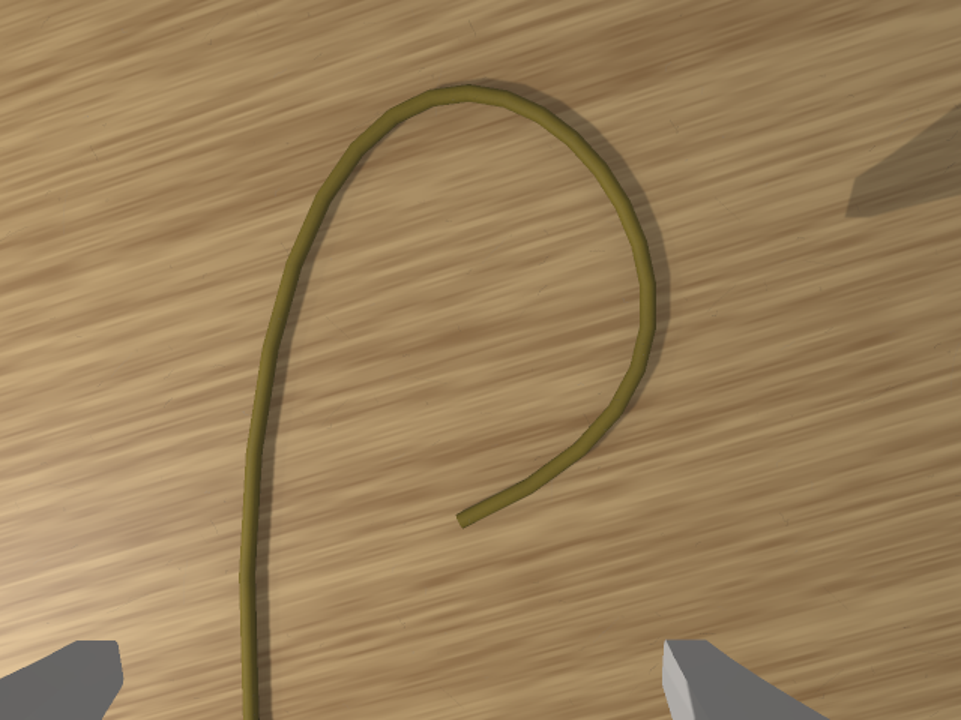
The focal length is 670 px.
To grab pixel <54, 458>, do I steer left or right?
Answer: left
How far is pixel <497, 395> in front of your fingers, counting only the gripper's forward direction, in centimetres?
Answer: Pixel <497, 395>: 14.4 cm.
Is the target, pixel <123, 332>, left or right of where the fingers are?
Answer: From what I can see, left.
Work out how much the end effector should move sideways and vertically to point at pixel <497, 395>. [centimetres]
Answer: Just 2.1 cm to the right and 0.6 cm up.
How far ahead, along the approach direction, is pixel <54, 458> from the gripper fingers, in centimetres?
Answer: Pixel <54, 458>: 14.6 cm.
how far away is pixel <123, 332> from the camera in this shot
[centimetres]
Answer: Somewhere near 26.4 cm.
